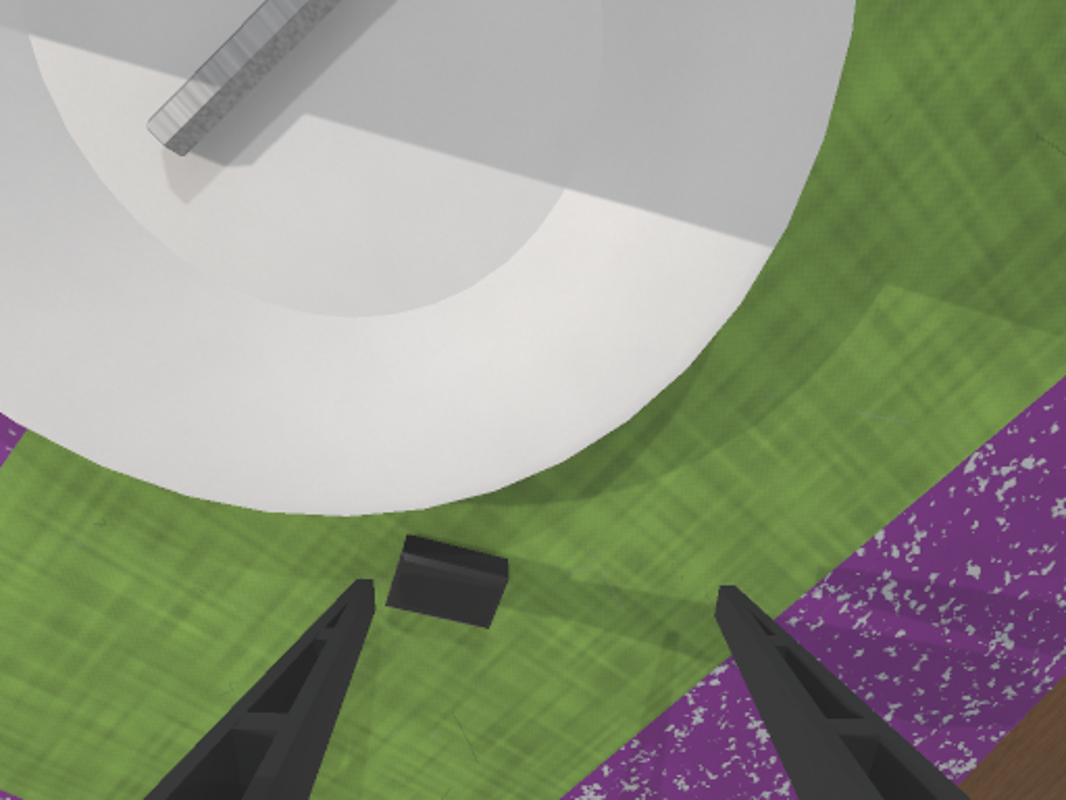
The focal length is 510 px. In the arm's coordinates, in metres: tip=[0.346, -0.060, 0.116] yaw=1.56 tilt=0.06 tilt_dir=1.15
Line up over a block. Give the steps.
Block: pixel (448, 582)
Going straight down, the gripper lands at: (540, 552)
Error right in the image ~ -0.026 m
Error up in the image ~ 0.000 m
Image right, in the arm's axes = (cos(yaw), sin(yaw)) = (cos(1.56), sin(1.56)) = (0.011, 1.000)
Image up, in the arm's axes = (-sin(yaw), cos(yaw)) = (-1.000, 0.011)
Move = error right * image right + error up * image up = -0.026 * (0.011, 1.000) + 0.000 * (-1.000, 0.011) = (0.000, -0.026) m
New position = tip + move = (0.346, -0.060) + (0.000, -0.026) = (0.346, -0.086) m
Length of the move = sqrt(0.000**2 + (-0.026)**2) = 0.026 m
Lined up to begin with (within 0.02 m)? 0.026 >= 0.02, so no
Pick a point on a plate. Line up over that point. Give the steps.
Plate: pixel (388, 232)
Going straight down, the gripper lands at: (540, 552)
Error right in the image ~ -0.039 m
Error up in the image ~ 0.090 m
Image right, in the arm's axes = (cos(yaw), sin(yaw)) = (cos(1.56), sin(1.56)) = (0.011, 1.000)
Image up, in the arm's axes = (-sin(yaw), cos(yaw)) = (-1.000, 0.011)
Move = error right * image right + error up * image up = -0.039 * (0.011, 1.000) + 0.090 * (-1.000, 0.011) = (-0.090, -0.038) m
New position = tip + move = (0.346, -0.060) + (-0.090, -0.038) = (0.256, -0.098) m
Length of the move = sqrt((-0.090)**2 + (-0.038)**2) = 0.098 m
Lined up to begin with (within 0.02 m)? 0.098 >= 0.02, so no
